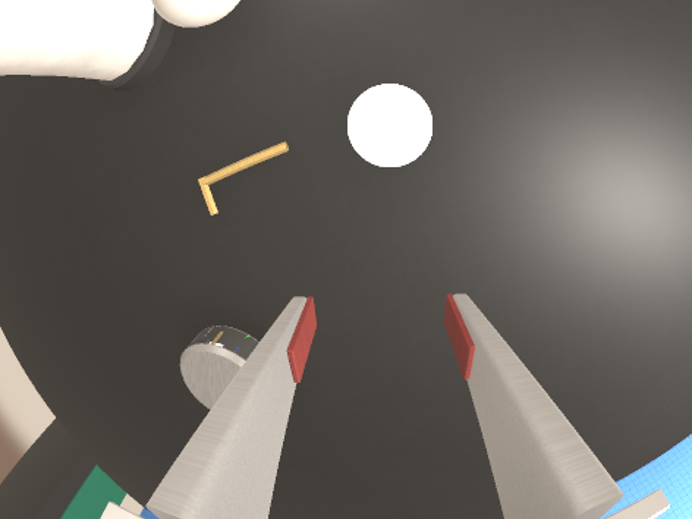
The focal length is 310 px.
Input: What's nearer the fingertips, the can at (214, 361) or the cap at (389, 125)?
Output: the cap
Input: What lateral offset separates the hex key at (235, 169) from the gripper's fingertips?
Output: 0.094 meters left
Input: What lateral and vertical jog brings the TCP onto the line toward pixel (181, 337)?
Output: 0.183 meters left / 0.091 meters down
Input: Would the gripper have to move left or right to meet pixel (579, 417)?
Output: right
Input: What side-to-side motion aligns the claw with pixel (396, 273)?
Output: 0.012 meters right
Input: Question for the scene: gripper goes 0.04 meters ahead in its facing direction — is the hex key at (235, 169) still beyond it?
Output: yep
